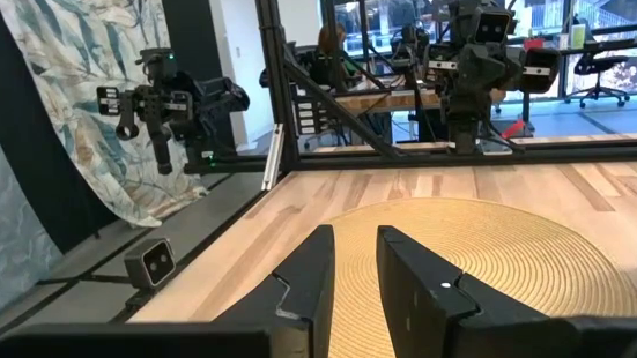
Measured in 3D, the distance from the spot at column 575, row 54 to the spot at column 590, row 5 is 0.5m.
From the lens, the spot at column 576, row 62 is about 3.9m away.
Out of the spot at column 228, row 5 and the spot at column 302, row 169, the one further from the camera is the spot at column 228, row 5.
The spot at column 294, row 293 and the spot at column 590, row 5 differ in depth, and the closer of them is the spot at column 294, row 293.
